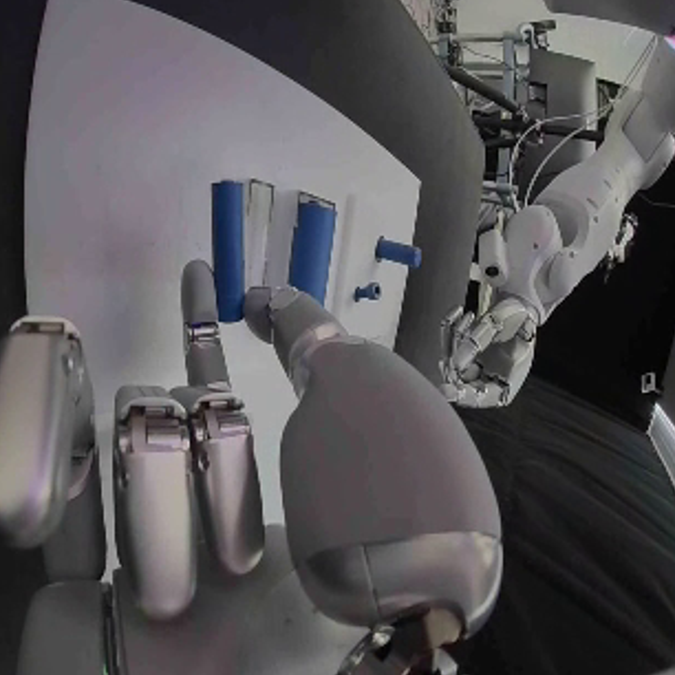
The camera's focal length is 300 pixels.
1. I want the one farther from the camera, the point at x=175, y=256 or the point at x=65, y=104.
the point at x=175, y=256
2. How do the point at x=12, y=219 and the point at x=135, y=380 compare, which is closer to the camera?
the point at x=12, y=219
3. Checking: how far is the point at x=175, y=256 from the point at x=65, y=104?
3.5 inches
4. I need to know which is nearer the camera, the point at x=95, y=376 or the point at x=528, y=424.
the point at x=95, y=376
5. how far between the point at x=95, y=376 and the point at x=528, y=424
80.0 inches
